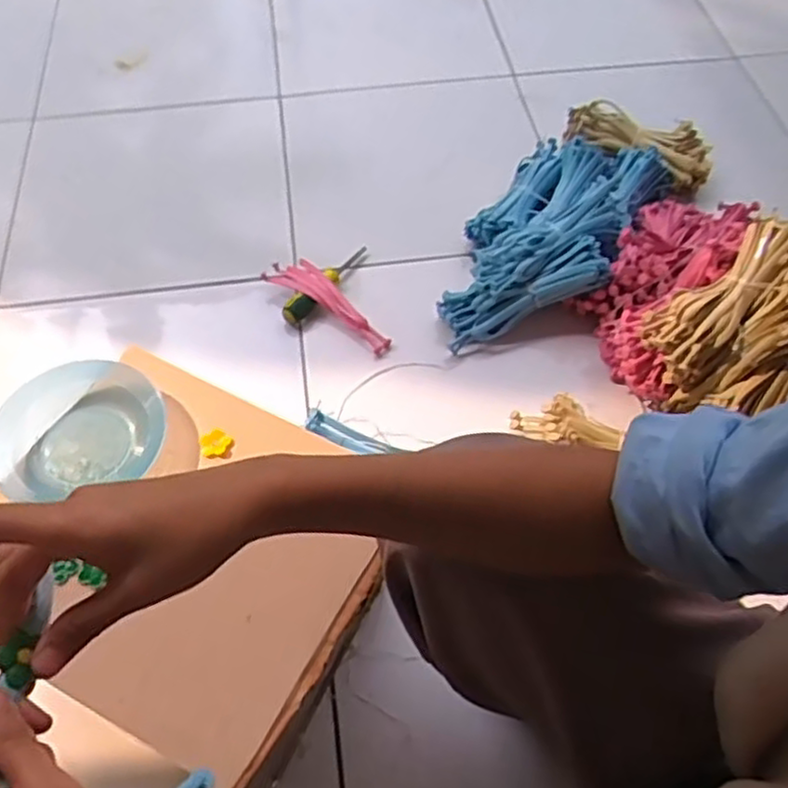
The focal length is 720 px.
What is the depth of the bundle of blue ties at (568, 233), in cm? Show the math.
Edges: (633, 148), (452, 354)
Actual size ≈ 36.4 cm
Size in pixels = √((633 - 452)² + (354 - 148)²) = 274 px
Depth = focal length × actual size / size in pixels = 720 × 36.4 / 274 = 95.6 cm
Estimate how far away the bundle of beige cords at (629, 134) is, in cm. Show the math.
Edges: (569, 110), (709, 174)
Actual size ≈ 22.6 cm
Size in pixels = √((709 - 569)² + (174 - 110)²) = 154 px
Depth = focal length × actual size / size in pixels = 720 × 22.6 / 154 = 105.7 cm
